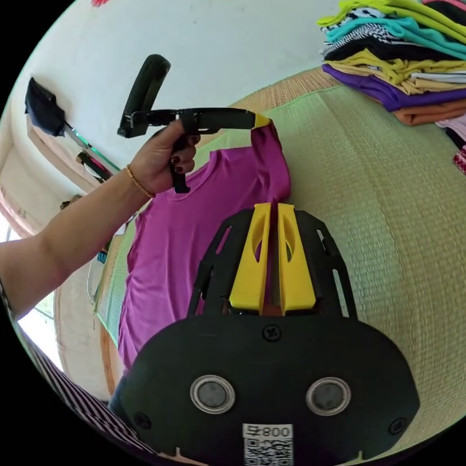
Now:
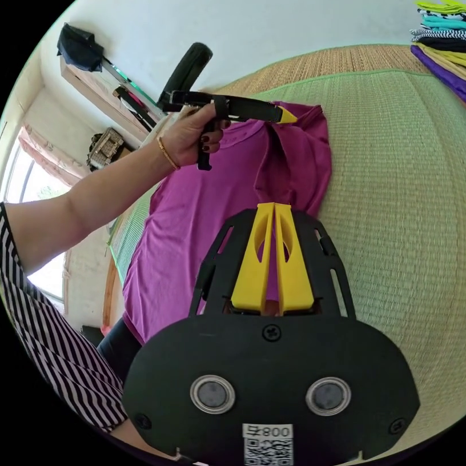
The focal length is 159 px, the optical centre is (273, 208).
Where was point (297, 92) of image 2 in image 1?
[235, 137]
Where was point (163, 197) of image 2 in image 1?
[138, 253]
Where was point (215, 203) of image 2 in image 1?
[183, 247]
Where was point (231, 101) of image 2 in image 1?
moved
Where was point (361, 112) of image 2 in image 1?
[284, 140]
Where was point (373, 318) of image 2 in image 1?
hidden
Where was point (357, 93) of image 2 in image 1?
[280, 126]
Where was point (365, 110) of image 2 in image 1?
[286, 138]
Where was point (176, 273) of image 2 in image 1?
[162, 317]
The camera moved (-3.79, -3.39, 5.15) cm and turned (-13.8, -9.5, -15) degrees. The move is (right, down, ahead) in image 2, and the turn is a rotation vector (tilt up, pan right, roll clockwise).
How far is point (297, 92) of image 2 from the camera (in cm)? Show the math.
Same point in image 1: (235, 137)
Lens distortion: too large to triangulate
Depth ≈ 36.0 cm
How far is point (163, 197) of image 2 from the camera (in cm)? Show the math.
Same point in image 1: (138, 253)
Lens distortion: too large to triangulate
Depth ≈ 48.0 cm
